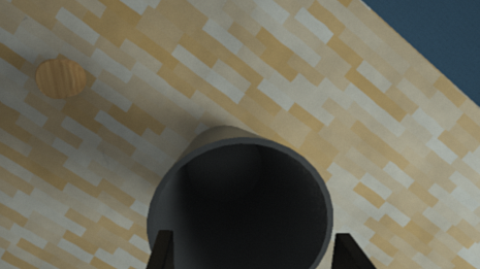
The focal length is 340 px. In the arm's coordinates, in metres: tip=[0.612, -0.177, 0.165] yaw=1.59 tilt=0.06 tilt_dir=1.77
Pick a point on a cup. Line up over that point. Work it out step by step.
Cup: pixel (242, 217)
Going straight down, the gripper lands at: (226, 164)
Offset right in the image ≈ 0.010 m
Offset up in the image ≈ -0.032 m
Image right, in the arm's axes = (cos(yaw), sin(yaw)) = (cos(1.59), sin(1.59)) = (-0.019, 1.000)
Image up, in the arm's axes = (-sin(yaw), cos(yaw)) = (-1.000, -0.019)
Move = offset right × image right + offset up × image up = 0.010 × (-0.019, 1.000) + (-0.032) × (-1.000, -0.019) = (0.032, 0.011) m
Goal = tip + move = (0.612, -0.177) + (0.032, 0.011) = (0.644, -0.166) m
Length of the move = √(0.032² + 0.011²) = 0.034 m
Lined up to begin with (within 0.02 m)? 0.034 ≥ 0.02, so no
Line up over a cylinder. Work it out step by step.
Cylinder: pixel (60, 77)
Going straight down, the gripper lands at: (226, 164)
Offset right in the image ≈ -0.110 m
Offset up in the image ≈ 0.065 m
Image right, in the arm's axes = (cos(yaw), sin(yaw)) = (cos(1.59), sin(1.59)) = (-0.019, 1.000)
Image up, in the arm's axes = (-sin(yaw), cos(yaw)) = (-1.000, -0.019)
Move = offset right × image right + offset up × image up = -0.110 × (-0.019, 1.000) + 0.065 × (-1.000, -0.019) = (-0.063, -0.111) m
Goal = tip + move = (0.612, -0.177) + (-0.063, -0.111) = (0.549, -0.288) m
Length of the move = √((-0.063)² + (-0.111)²) = 0.128 m
Lined up to begin with (within 0.02 m)? 0.128 ≥ 0.02, so no
